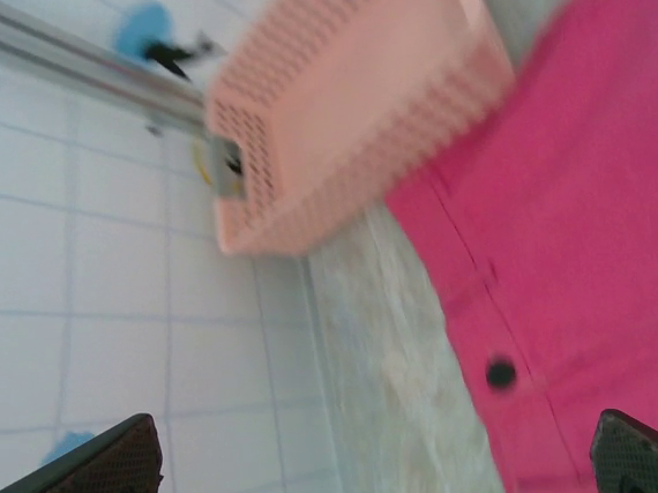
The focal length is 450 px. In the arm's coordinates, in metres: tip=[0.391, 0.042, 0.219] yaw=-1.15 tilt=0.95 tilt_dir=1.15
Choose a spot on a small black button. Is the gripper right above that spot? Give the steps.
Small black button: at (500, 372)
Spot straight below the gripper: (637, 390)
Offset right in the image ≈ -0.077 m
Offset up in the image ≈ 0.010 m
Image right, in the arm's axes = (cos(yaw), sin(yaw)) = (cos(-1.15), sin(-1.15)) = (0.408, -0.913)
Image up, in the arm's axes = (-sin(yaw), cos(yaw)) = (0.913, 0.408)
Move = offset right * image right + offset up * image up = -0.077 * (0.408, -0.913) + 0.010 * (0.913, 0.408) = (-0.022, 0.074) m
Target = tip + move = (0.391, 0.042) + (-0.022, 0.074) = (0.369, 0.116) m
Distance to move = sqrt((-0.022)^2 + 0.074^2) = 0.077 m
Lined up (within 0.02 m)? 0.077 >= 0.02, so no
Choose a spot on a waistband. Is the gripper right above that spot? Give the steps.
Waistband: at (468, 303)
Spot straight below the gripper: (637, 390)
Offset right in the image ≈ -0.100 m
Offset up in the image ≈ 0.058 m
Image right, in the arm's axes = (cos(yaw), sin(yaw)) = (cos(-1.15), sin(-1.15)) = (0.408, -0.913)
Image up, in the arm's axes = (-sin(yaw), cos(yaw)) = (0.913, 0.408)
Move = offset right * image right + offset up * image up = -0.100 * (0.408, -0.913) + 0.058 * (0.913, 0.408) = (0.012, 0.115) m
Target = tip + move = (0.391, 0.042) + (0.012, 0.115) = (0.403, 0.157) m
Distance to move = sqrt(0.012^2 + 0.115^2) = 0.116 m
Lined up (within 0.02 m)? 0.116 >= 0.02, so no
